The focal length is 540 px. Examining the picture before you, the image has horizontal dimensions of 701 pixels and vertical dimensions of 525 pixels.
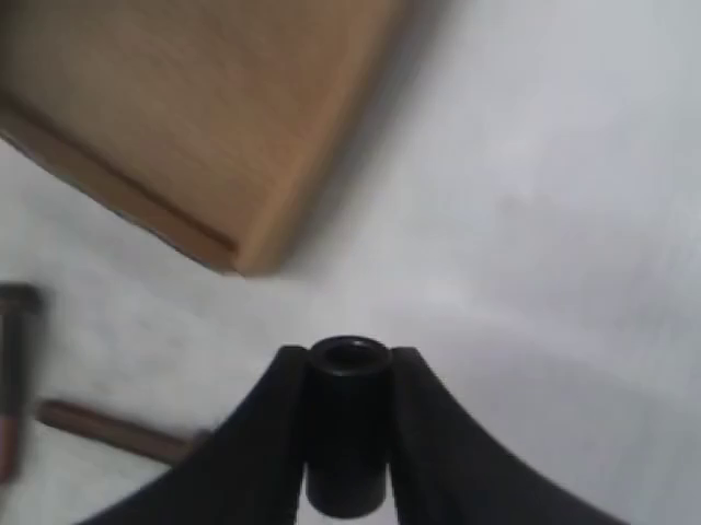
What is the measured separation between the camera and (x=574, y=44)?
0.194 metres

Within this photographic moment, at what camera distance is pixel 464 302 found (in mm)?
199

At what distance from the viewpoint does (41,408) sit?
0.209m

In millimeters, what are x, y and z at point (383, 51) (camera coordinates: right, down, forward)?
(11, -69, 198)

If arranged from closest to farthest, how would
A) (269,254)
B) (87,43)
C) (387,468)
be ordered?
(387,468), (269,254), (87,43)

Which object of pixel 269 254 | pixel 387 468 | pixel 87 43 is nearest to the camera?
pixel 387 468

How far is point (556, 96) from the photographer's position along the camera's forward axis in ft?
0.641

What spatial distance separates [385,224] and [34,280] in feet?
0.463

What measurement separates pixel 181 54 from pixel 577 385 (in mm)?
191

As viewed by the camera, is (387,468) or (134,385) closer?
(387,468)

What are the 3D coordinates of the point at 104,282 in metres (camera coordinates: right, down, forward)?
(-0.098, 0.017, 0.213)

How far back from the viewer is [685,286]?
19.2 centimetres

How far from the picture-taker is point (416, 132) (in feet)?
0.658

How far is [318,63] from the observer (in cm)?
20.1

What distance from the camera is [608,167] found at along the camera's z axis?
0.194 meters

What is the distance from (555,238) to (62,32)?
20.3 centimetres

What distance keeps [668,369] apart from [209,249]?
0.551 feet

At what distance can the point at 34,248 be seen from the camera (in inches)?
8.49

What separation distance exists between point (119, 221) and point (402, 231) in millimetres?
111

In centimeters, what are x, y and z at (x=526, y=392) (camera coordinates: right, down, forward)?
(6.3, 5.6, 19.6)

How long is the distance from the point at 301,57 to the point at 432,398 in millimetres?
148

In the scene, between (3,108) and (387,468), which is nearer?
(387,468)

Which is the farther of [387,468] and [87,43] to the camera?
[87,43]
